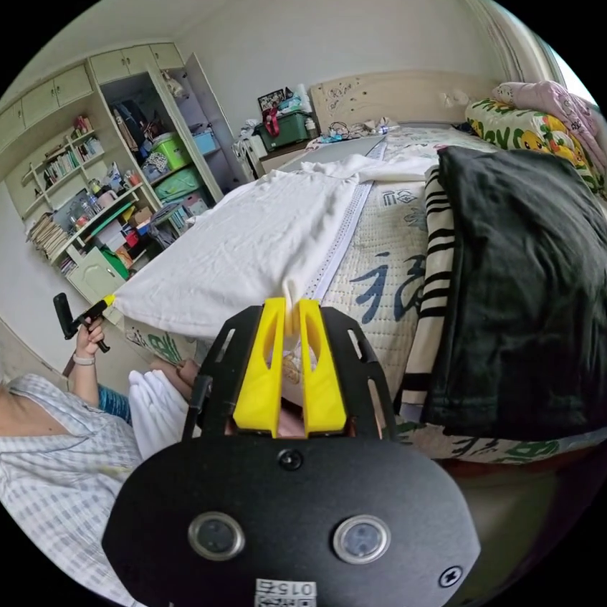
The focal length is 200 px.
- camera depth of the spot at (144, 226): 77.2 inches
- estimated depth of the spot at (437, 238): 8.7 inches
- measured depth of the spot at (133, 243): 84.5 inches
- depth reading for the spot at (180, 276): 16.6 inches
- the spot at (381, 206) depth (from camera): 15.7 inches
